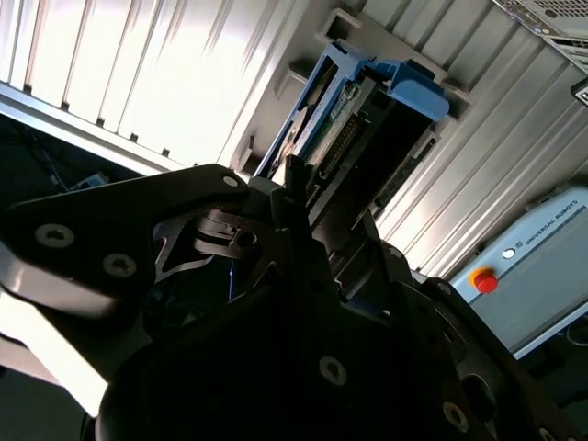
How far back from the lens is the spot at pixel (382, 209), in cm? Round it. 46 centimeters
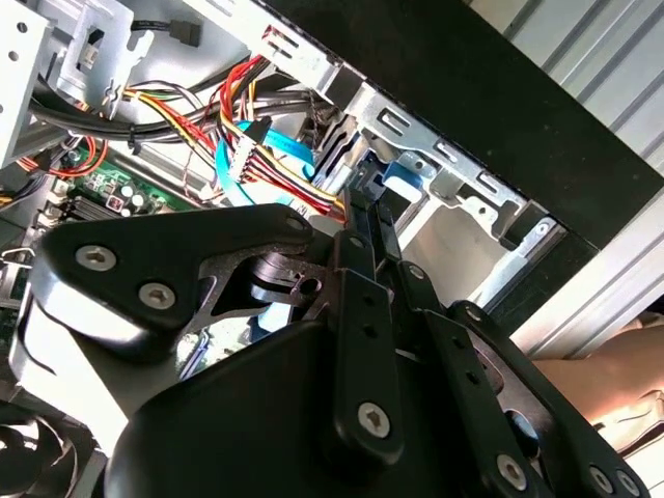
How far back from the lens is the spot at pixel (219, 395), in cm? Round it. 6 centimeters
